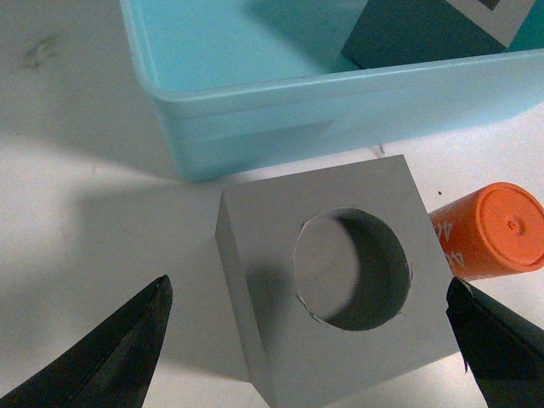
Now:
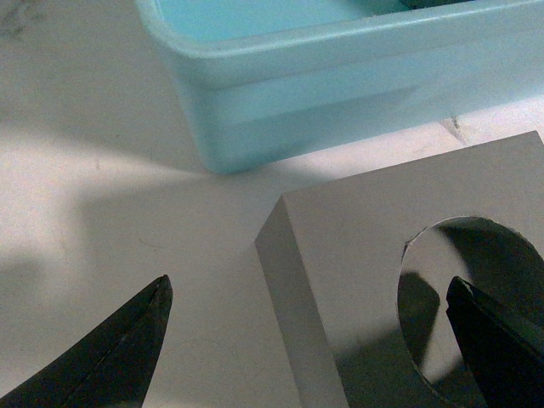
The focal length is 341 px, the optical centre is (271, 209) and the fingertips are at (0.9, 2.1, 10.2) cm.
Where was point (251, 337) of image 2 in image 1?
[208, 307]
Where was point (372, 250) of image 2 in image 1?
[280, 225]
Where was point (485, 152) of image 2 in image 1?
[365, 167]
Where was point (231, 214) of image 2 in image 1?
[198, 211]
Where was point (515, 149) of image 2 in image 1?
[386, 165]
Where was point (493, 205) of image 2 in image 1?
[366, 201]
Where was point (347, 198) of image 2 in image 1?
[267, 191]
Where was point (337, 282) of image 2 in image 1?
[254, 243]
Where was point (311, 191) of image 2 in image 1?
[243, 186]
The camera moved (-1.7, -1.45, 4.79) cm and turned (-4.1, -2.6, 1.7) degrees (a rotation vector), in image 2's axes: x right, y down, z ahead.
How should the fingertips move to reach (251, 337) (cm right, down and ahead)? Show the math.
Same point in image 1: (208, 307)
Lens distortion: small
Corrected for the turn = (208, 307) rotated by (4.1, 2.6, -1.7) degrees = (227, 282)
Disparity in y = 282 - 337 = -55 px
Pixels from centre = 282 - 209 = 73 px
Depth = (focal length × move down - pixels from centre × move ahead) / disparity = (341 × (-1.45) - 73 × 4.79) / (-55) = (-494.45 - 349.67) / (-55) = -844.12 / (-55) = 15.3 cm
Right of the camera = (x - centre x) × depth / focal length = (251 - 271) × 15.3 / 341 = -0.9 cm
Down from the camera = (y - centre y) × depth / focal length = (337 - 209) × 15.3 / 341 = 5.7 cm
From the fingertips = (right, down, depth) - fingertips = (-0.9, 5.7, 15.3) - (0.9, 2.1, 10.2) = (-1.8, 3.6, 5.1) cm
Between the fingers? no
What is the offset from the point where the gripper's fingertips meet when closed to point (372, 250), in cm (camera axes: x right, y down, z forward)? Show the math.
Same point in image 1: (280, 225)
Lens distortion: small
Corrected for the turn = (280, 225) rotated by (4.1, 2.6, -1.7) degrees = (296, 200)
Disparity in x = 296 - 372 = -76 px
Pixels from centre = 296 - 271 = 25 px
Depth = (focal length × move right - pixels from centre × move ahead) / disparity = (341 × (-1.7) - 25 × 4.79) / (-76) = (-579.7 - 119.75) / (-76) = -699.45 / (-76) = 9.2 cm
Right of the camera = (x - centre x) × depth / focal length = (372 - 271) × 9.2 / 341 = 2.7 cm
Down from the camera = (y - centre y) × depth / focal length = (250 - 209) × 9.2 / 341 = 1.1 cm
From the fingertips = (right, down, depth) - fingertips = (2.7, 1.1, 9.2) - (0.9, 2.1, 10.2) = (1.8, -1.0, -1.0) cm
Between the fingers? maybe
